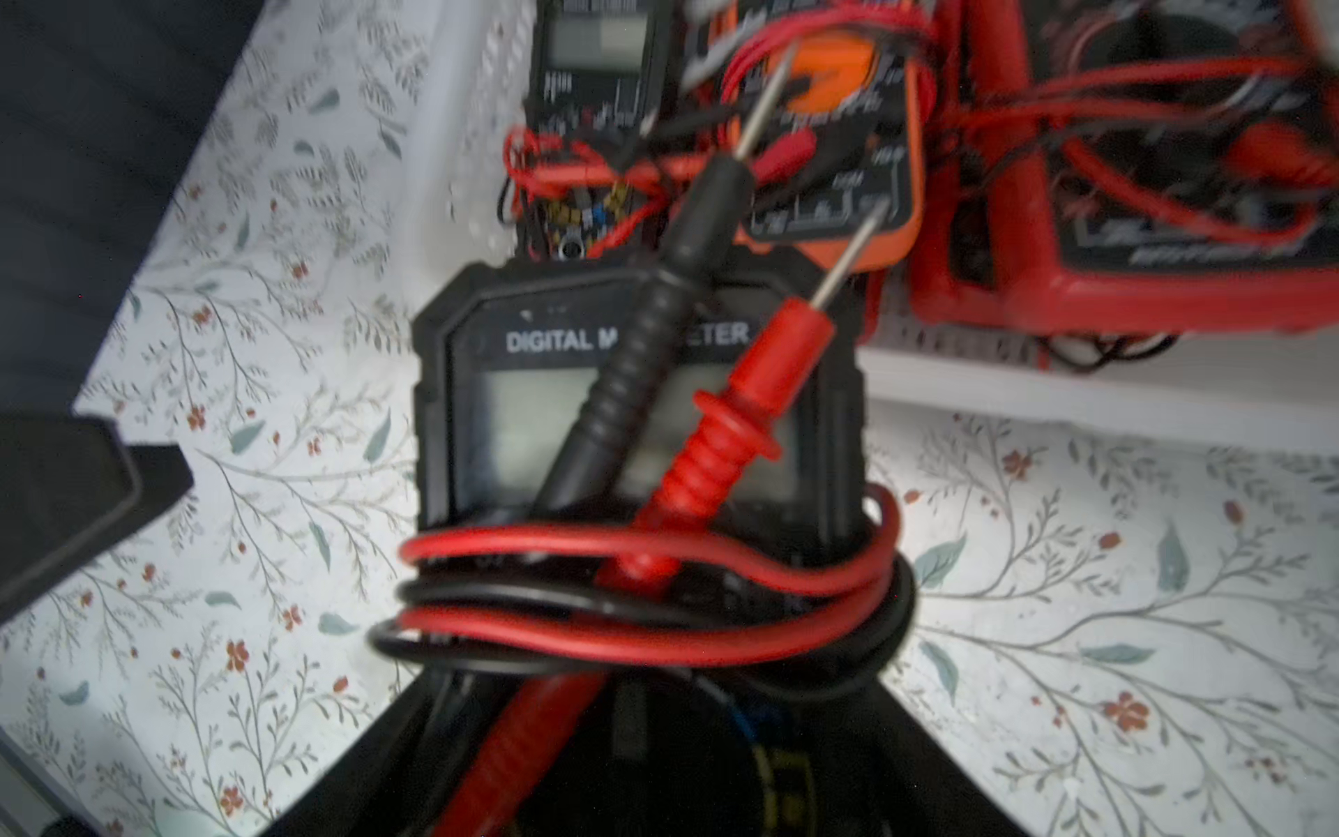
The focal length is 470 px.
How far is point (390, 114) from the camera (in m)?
0.35
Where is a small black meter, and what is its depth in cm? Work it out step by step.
Pixel: (607, 44)
Endpoints: (531, 67), (677, 67)
Apparent span = 677 - 531 = 146 px
Real span: about 6.6 cm
Depth = focal length * real span / apparent span = 470 * 6.6 / 146 = 21.2 cm
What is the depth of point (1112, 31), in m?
0.16
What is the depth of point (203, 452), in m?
0.34
